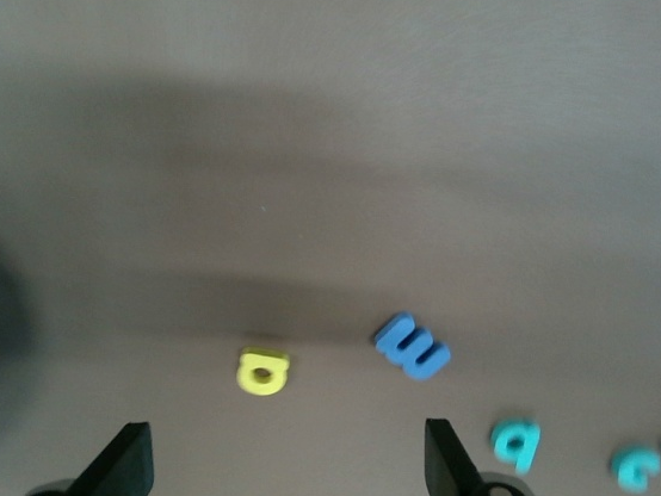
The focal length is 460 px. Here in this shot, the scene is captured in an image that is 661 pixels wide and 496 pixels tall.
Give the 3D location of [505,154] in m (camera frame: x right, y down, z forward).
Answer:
(0.081, -0.043, 0.216)

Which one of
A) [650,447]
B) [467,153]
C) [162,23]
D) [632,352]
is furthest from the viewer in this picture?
[650,447]

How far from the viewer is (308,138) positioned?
0.211 m

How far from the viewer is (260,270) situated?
0.233 m

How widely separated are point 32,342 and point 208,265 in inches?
4.27

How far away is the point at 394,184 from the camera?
0.220 m

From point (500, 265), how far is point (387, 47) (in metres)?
0.119

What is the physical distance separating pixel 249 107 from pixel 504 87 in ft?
0.370

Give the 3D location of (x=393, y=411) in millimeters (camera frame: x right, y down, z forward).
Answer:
(36, 94, 264)

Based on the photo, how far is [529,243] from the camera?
231 mm

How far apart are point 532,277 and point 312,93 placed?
0.143 meters

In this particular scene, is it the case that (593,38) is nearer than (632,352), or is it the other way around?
(593,38)

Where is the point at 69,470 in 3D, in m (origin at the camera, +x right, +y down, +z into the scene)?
(-0.159, 0.136, 0.274)

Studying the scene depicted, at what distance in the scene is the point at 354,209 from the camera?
223 mm

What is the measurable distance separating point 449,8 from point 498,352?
0.172m

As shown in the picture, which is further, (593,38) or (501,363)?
(501,363)

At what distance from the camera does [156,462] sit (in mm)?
273

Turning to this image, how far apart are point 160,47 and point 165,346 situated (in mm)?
149

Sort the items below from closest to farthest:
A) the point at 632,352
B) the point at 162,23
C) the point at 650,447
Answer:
the point at 162,23
the point at 632,352
the point at 650,447

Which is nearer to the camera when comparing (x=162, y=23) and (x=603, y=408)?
(x=162, y=23)

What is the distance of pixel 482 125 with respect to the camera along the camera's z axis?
0.693 ft

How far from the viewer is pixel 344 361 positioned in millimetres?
252

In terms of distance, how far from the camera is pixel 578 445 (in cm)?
27.6
